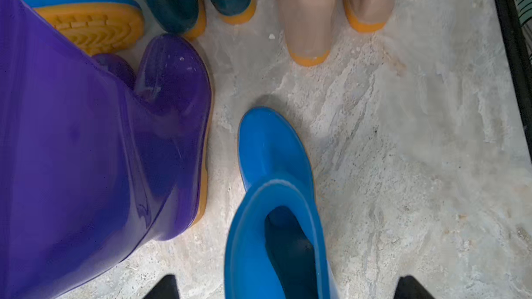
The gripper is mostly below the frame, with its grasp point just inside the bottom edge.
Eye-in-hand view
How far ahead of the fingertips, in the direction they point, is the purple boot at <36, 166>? 5.6 cm.
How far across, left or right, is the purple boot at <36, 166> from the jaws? Left by 12.1 cm.
